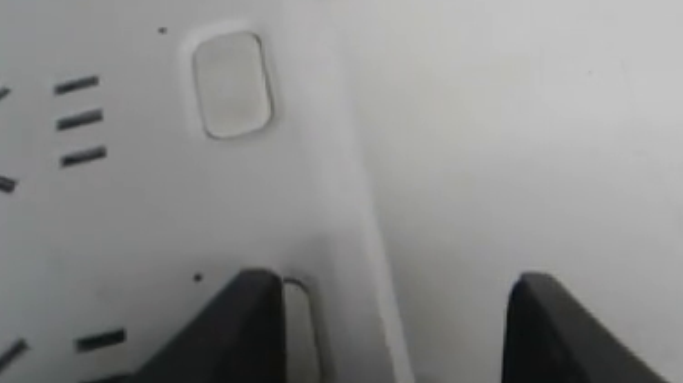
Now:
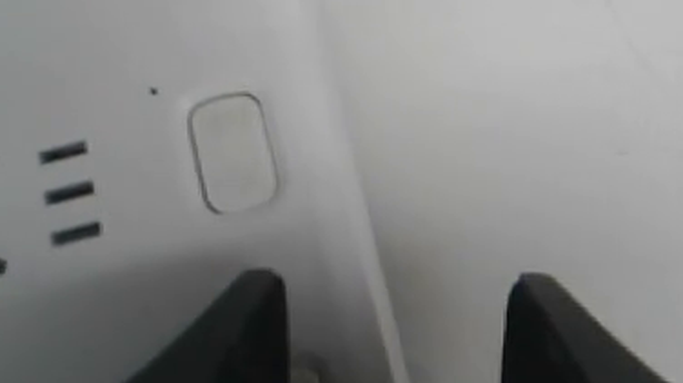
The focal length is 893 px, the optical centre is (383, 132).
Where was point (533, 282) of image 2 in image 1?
on the gripper
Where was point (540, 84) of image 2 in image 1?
out of view
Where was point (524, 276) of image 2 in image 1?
on the gripper
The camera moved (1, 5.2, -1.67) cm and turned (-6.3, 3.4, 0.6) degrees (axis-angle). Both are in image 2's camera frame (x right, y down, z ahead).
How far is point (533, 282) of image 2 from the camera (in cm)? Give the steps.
In image 1: it moves with the camera, so can't triangulate
Depth by eye ≈ 11.9 cm
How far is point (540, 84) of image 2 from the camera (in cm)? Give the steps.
In image 1: out of view, so can't triangulate
Depth by eye ≈ 15.8 cm
